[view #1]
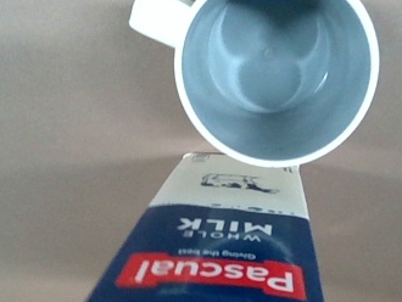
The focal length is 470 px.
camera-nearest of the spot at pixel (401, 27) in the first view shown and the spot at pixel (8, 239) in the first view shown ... spot at pixel (401, 27) in the first view shown
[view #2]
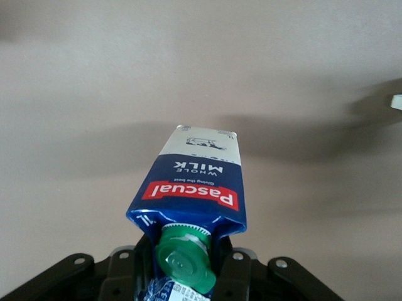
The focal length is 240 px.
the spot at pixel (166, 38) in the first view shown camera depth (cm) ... 20.7
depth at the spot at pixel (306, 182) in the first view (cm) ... 30.6
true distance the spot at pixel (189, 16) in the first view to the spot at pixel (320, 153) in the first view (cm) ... 7.9
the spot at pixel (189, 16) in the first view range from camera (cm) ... 19.2
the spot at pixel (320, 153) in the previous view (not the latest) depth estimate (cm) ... 20.4
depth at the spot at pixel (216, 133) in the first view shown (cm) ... 21.1
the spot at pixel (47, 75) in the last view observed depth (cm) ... 43.5
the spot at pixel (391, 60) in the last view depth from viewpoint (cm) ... 39.6
